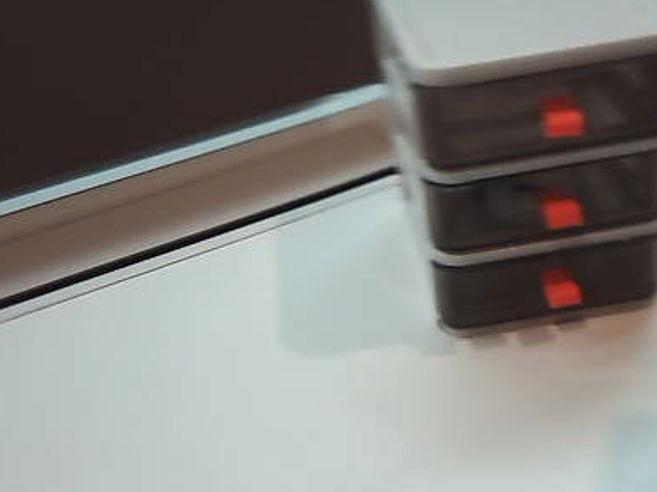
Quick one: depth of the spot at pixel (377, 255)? 521 mm.
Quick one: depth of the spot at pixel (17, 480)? 394 mm.
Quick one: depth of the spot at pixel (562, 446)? 357 mm.
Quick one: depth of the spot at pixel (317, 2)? 663 mm.
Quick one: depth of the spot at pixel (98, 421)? 422 mm.
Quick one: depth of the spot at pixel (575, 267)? 408 mm.
